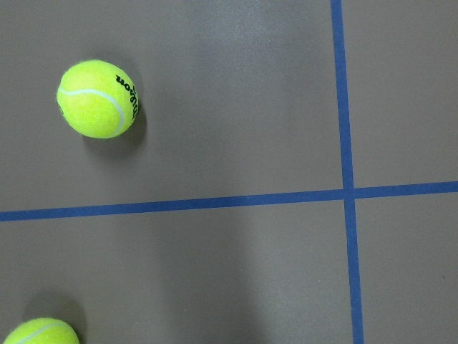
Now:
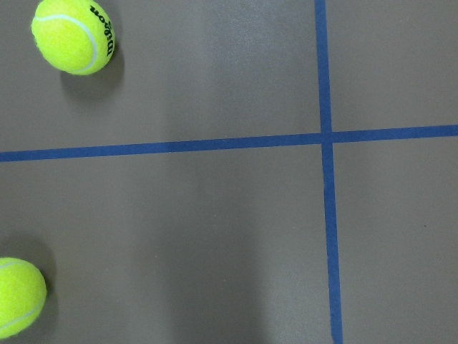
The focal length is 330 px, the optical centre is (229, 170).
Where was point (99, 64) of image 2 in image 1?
[123, 127]
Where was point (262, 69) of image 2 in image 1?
[284, 126]
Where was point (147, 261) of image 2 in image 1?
[176, 314]
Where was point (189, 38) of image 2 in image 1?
[211, 96]
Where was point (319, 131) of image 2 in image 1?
[342, 187]
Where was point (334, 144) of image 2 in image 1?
[356, 200]
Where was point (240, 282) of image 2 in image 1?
[267, 334]
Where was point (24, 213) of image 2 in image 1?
[52, 270]
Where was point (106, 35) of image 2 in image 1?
[132, 102]
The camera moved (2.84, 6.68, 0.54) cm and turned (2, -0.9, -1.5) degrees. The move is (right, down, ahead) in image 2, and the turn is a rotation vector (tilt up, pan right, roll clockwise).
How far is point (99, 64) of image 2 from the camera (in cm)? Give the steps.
Same point in image 1: (123, 127)
Lens distortion: small
With the camera's turn undone = (123, 127) rotated by (-2, 0.9, 1.5) degrees = (130, 136)
Parallax in y = 136 − 64 = 72 px
Pixels from centre = 136 − 170 = -34 px
Depth = (focal length × move down − pixels from centre × move ahead) ÷ parallax = (330 × 6.68 − (-34) × 0.54) ÷ 72 = (2204.4 − (-18.36)) ÷ 72 = 2222.76 ÷ 72 = 30.9 cm
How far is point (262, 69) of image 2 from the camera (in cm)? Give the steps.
Same point in image 1: (284, 126)
Lens distortion: small
With the camera's turn undone = (284, 126) rotated by (-2, 0.9, 1.5) degrees = (290, 139)
Parallax in y = 139 − 69 = 70 px
Pixels from centre = 139 − 170 = -31 px
Depth = (focal length × move down − pixels from centre × move ahead) ÷ parallax = (330 × 6.68 − (-31) × 0.54) ÷ 70 = (2204.4 − (-16.74)) ÷ 70 = 2221.14 ÷ 70 = 31.7 cm
